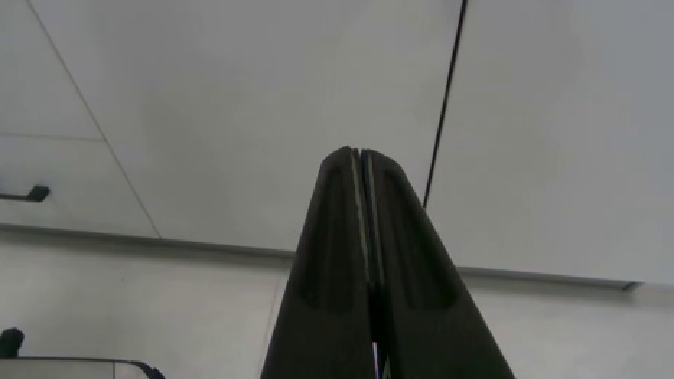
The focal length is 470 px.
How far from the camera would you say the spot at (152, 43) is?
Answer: In camera coordinates, the spot at (152, 43) has a depth of 45.8 cm.
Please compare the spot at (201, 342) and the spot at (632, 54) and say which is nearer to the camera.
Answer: Out of the spot at (201, 342) and the spot at (632, 54), closest to the camera is the spot at (632, 54).
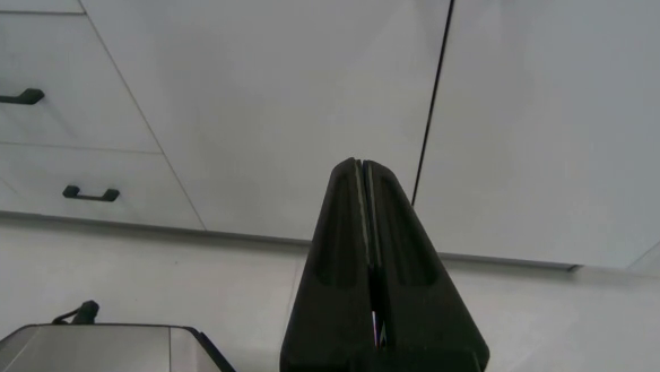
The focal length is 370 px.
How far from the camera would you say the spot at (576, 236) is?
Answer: In camera coordinates, the spot at (576, 236) has a depth of 68.2 cm.
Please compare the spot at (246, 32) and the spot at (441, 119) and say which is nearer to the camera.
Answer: Out of the spot at (246, 32) and the spot at (441, 119), closest to the camera is the spot at (246, 32).
